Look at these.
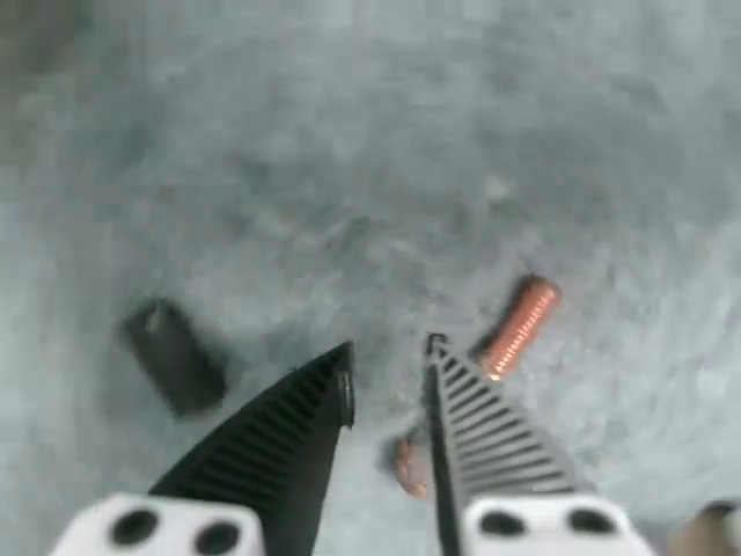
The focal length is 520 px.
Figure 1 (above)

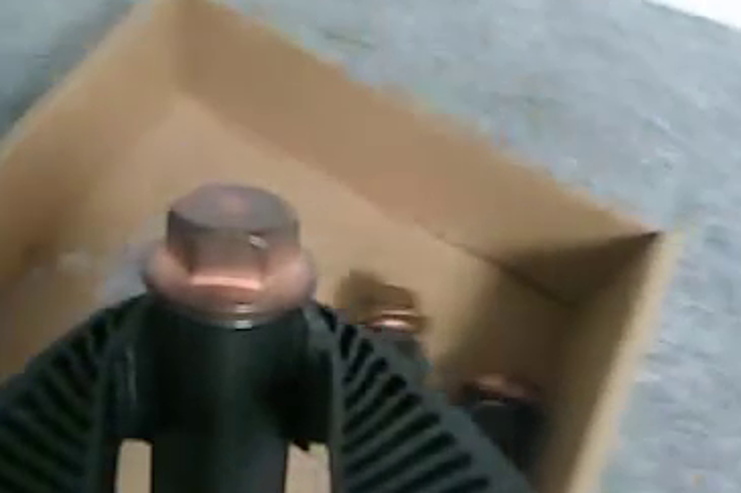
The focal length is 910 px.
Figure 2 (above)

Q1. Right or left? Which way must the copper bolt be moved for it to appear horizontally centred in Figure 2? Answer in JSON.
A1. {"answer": "right"}

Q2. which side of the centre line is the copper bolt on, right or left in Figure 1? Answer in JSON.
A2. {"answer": "right"}

